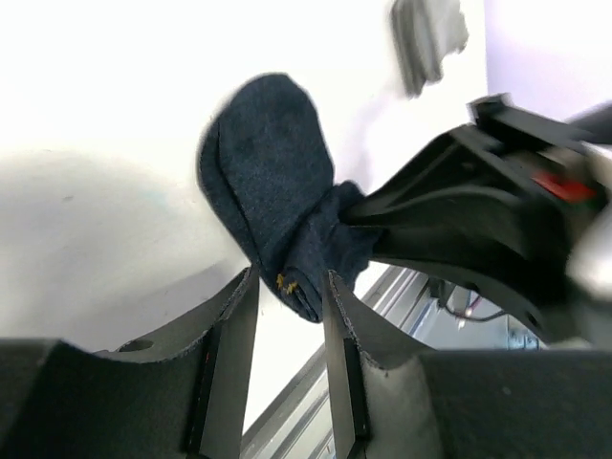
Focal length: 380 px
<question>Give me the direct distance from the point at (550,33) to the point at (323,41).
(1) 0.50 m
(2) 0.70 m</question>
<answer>1</answer>
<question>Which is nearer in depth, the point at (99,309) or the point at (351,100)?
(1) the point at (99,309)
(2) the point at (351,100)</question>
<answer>1</answer>
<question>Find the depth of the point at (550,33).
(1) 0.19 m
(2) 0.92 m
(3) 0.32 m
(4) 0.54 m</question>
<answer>4</answer>
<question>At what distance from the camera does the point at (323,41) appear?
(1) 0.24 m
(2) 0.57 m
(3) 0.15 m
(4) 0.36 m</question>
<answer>1</answer>
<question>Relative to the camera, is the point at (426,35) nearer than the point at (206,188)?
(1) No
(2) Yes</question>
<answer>1</answer>
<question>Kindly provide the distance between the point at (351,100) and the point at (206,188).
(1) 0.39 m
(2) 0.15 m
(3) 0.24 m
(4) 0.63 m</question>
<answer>2</answer>
